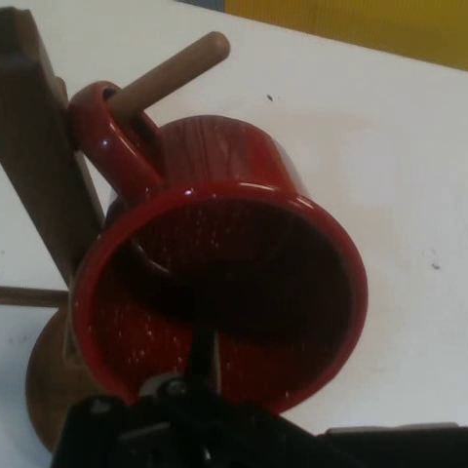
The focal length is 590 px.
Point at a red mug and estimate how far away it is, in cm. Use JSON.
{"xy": [220, 244], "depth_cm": 26.3}
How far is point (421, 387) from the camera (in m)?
0.439
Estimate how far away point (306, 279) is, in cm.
24.7
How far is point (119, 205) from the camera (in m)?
0.193
